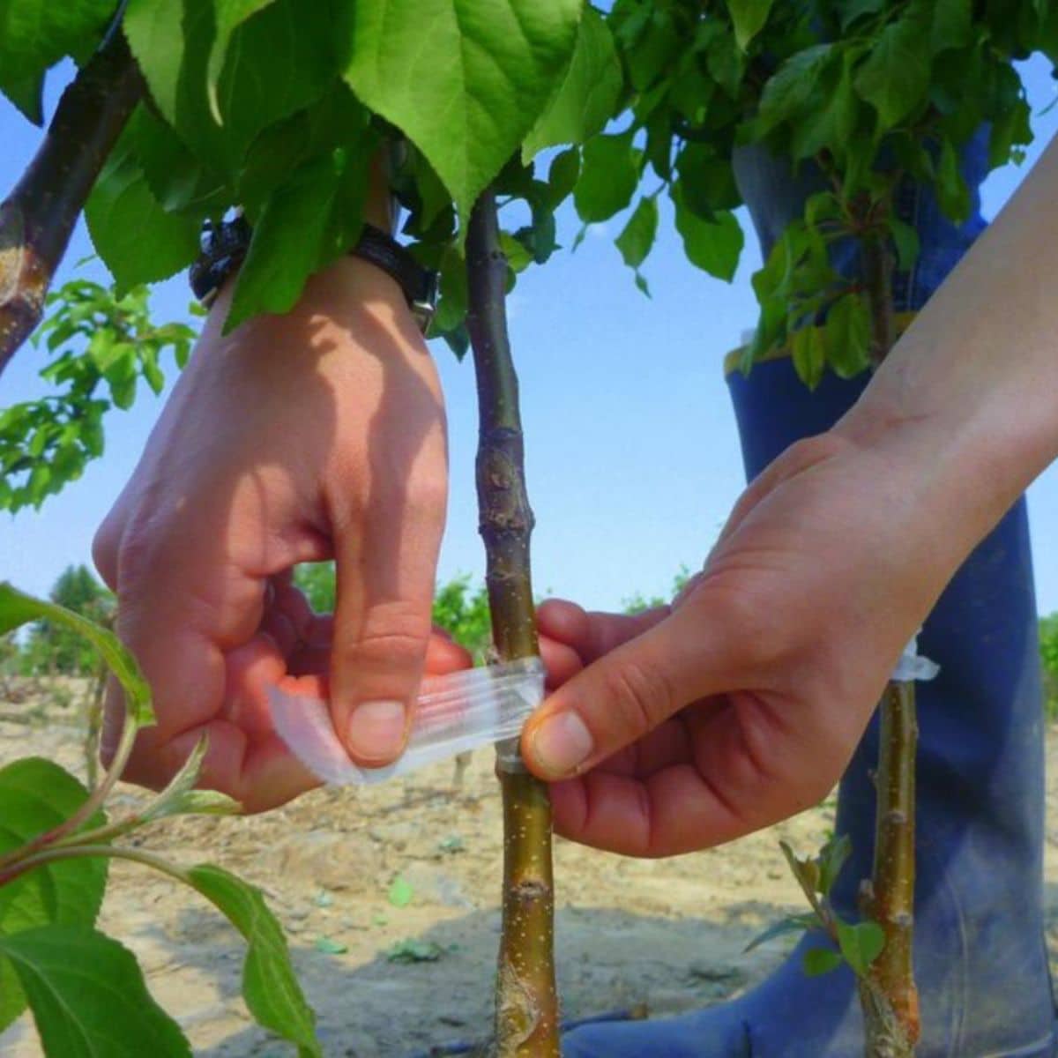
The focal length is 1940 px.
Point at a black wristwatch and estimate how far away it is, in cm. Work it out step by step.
Position in the image: (367, 247)
Edge pixels: (202, 253), (435, 279)
Apparent size = sqrt((435 - 202)**2 + (279 - 253)**2) = 234 px
Physical size ~ 6.6 cm
Depth = focal length * physical size / apparent size = 1940 * 6.6 / 234 = 54.7 cm
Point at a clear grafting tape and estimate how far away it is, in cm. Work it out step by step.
Position in the image: (432, 721)
Edge pixels: (290, 747), (541, 694)
Apparent size = sqrt((541 - 290)**2 + (747 - 694)**2) = 257 px
Physical size ~ 6.5 cm
Depth = focal length * physical size / apparent size = 1940 * 6.5 / 257 = 49.1 cm
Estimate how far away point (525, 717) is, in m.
0.486
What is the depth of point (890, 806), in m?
0.639
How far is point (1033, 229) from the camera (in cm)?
53.0
